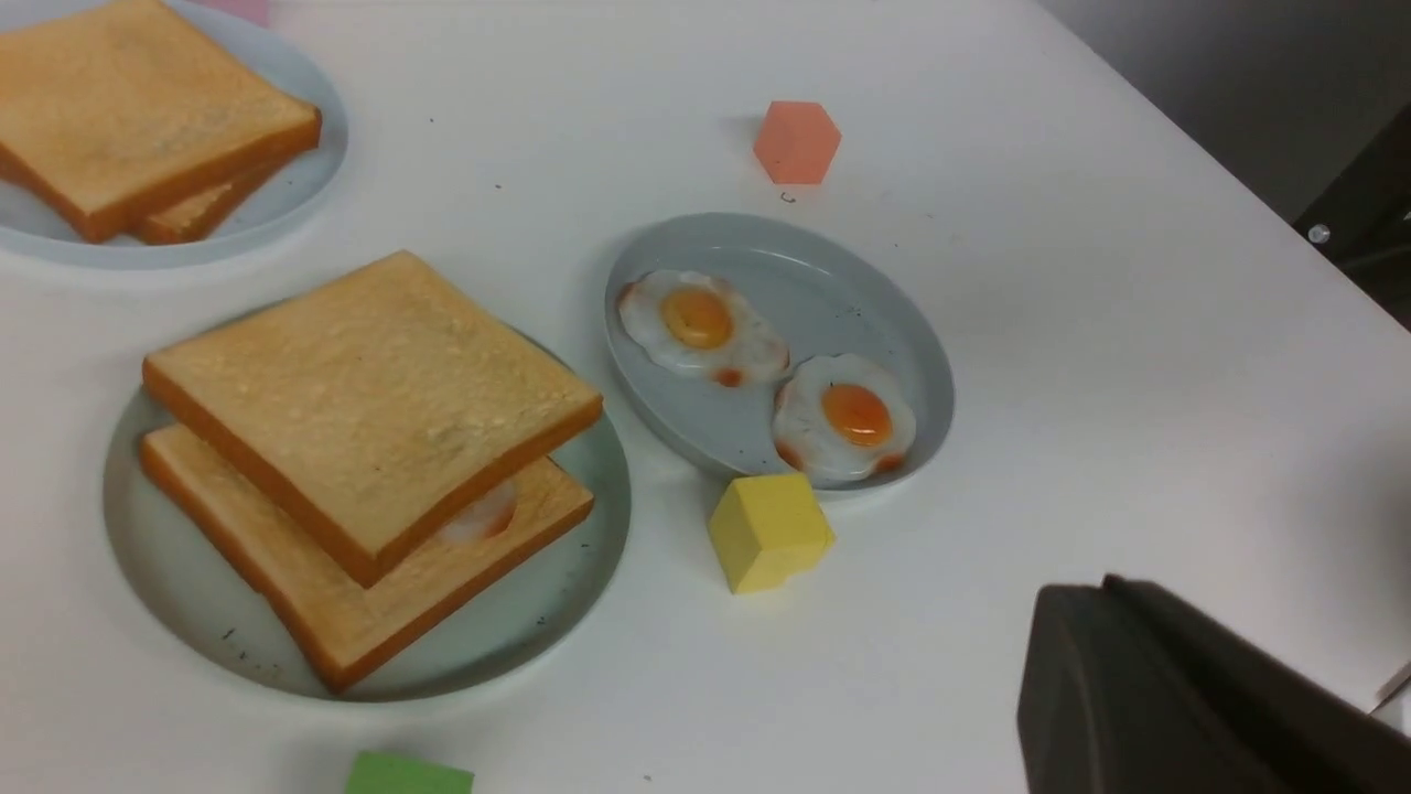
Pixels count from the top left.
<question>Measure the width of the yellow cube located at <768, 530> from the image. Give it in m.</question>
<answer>0.047</answer>
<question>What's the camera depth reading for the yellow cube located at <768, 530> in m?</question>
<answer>0.393</answer>
